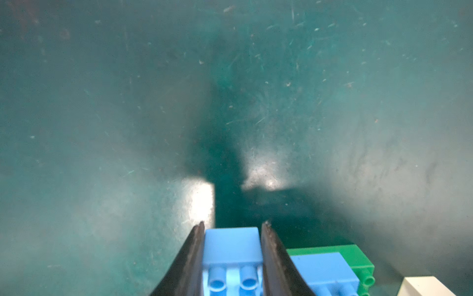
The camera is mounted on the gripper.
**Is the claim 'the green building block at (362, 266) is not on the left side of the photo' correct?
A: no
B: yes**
B

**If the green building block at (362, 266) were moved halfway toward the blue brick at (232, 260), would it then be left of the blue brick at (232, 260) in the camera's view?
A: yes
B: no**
B

